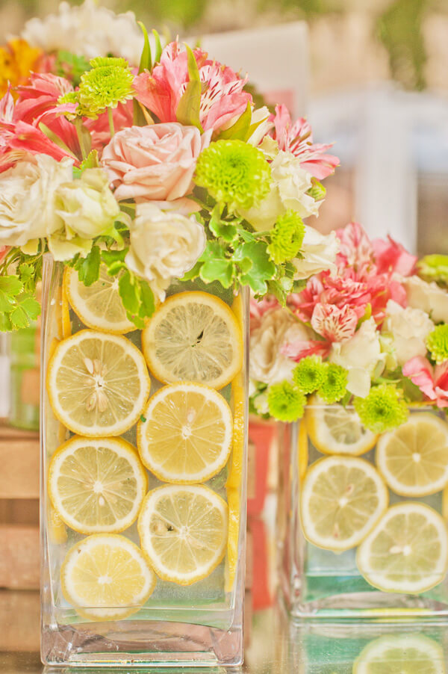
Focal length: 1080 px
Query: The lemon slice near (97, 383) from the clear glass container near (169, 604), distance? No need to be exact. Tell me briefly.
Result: Straight line: 13 centimetres.
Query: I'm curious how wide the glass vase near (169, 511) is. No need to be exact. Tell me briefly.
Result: It's about 11 centimetres across.
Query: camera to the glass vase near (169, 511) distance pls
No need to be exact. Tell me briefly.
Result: 58 centimetres.
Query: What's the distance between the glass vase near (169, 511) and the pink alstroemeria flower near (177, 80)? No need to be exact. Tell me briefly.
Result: Just about 23 centimetres.
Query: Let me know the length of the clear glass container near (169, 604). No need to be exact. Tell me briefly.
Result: Around 22 centimetres, longest side.
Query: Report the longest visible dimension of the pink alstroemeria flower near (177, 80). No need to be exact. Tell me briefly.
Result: I'd guess 6 centimetres.
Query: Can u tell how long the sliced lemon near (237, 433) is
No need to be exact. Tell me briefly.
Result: Approximately 6 centimetres.
